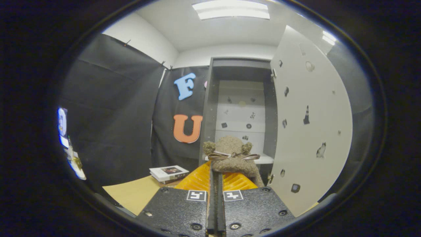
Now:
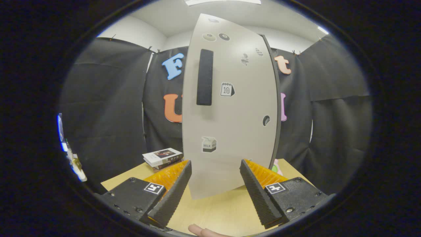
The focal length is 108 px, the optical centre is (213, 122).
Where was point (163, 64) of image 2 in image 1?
[175, 82]
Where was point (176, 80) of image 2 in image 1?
[187, 101]
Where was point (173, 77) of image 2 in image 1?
[184, 98]
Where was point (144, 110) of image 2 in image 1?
[153, 126]
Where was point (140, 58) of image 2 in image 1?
[153, 72]
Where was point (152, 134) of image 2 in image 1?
[159, 151]
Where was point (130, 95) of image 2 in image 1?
[140, 110]
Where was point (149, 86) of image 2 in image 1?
[160, 102]
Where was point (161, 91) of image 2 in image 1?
[172, 110]
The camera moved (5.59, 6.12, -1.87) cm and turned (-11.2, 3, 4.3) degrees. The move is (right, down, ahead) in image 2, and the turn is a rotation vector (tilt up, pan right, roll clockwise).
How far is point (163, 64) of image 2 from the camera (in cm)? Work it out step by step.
Same point in image 1: (175, 82)
Lens distortion: too large to triangulate
Depth by eye ≈ 100.6 cm
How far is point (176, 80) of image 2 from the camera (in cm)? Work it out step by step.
Same point in image 1: (187, 101)
Lens distortion: too large to triangulate
Depth by eye ≈ 99.9 cm
